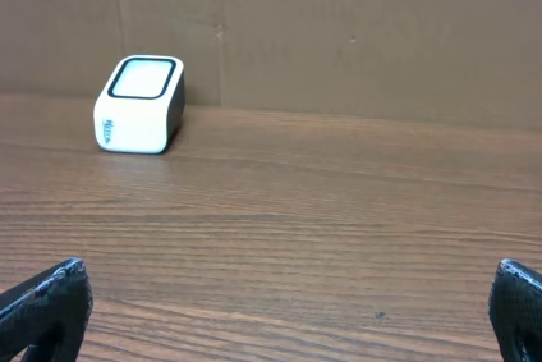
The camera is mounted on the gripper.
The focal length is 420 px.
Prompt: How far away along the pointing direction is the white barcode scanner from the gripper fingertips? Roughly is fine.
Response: 40 cm

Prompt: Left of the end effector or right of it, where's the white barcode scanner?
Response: left

